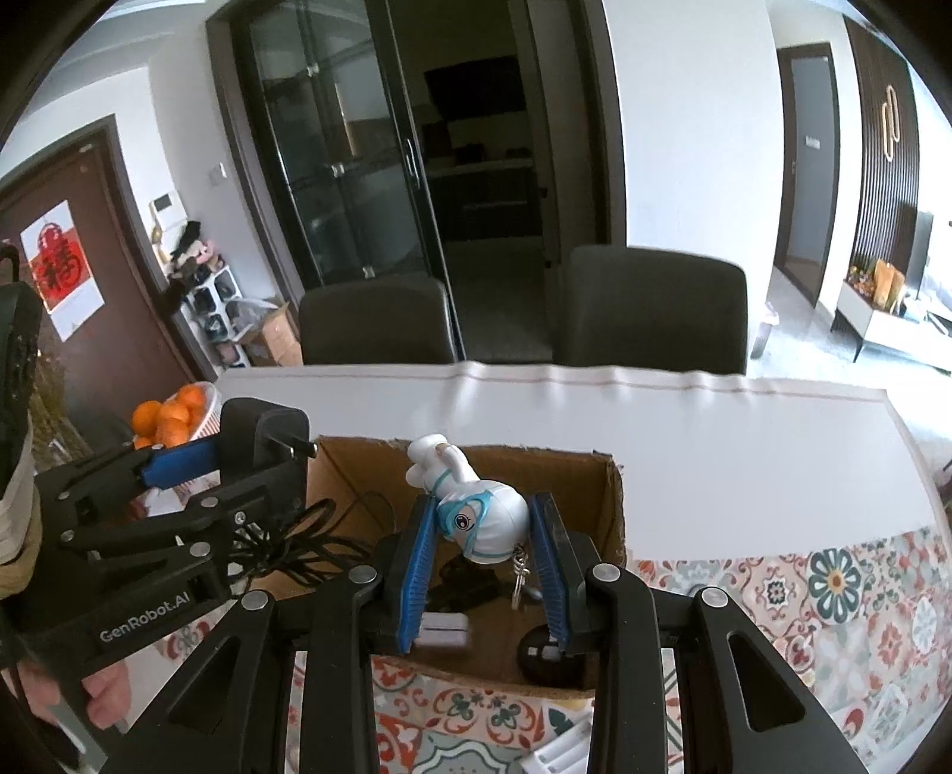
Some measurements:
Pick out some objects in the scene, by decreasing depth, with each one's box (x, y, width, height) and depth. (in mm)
cardboard box: [239, 304, 63, 62]; 1612 mm
dark gray chair: [299, 274, 162, 90]; 616 mm
dark gray chair: [556, 245, 192, 129]; 613 mm
orange fruit: [176, 384, 30, 32]; 535 mm
orange fruit: [158, 400, 32, 27]; 455 mm
cardboard box: [257, 438, 368, 262]; 248 mm
round black object: [517, 625, 68, 64]; 229 mm

